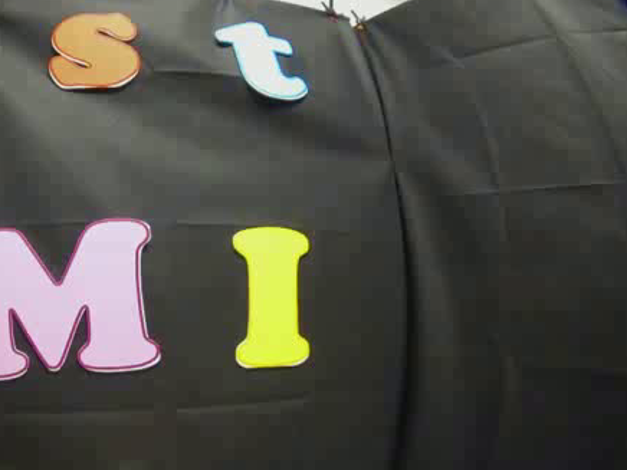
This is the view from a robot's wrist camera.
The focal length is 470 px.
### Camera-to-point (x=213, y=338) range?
85.6 cm

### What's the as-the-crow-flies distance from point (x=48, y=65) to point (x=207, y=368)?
80.6 cm

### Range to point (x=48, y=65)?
83.0 cm

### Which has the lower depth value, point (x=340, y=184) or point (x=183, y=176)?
Point (x=183, y=176)

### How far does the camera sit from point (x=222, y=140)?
99.1 cm

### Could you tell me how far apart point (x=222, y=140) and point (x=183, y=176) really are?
14.3 cm

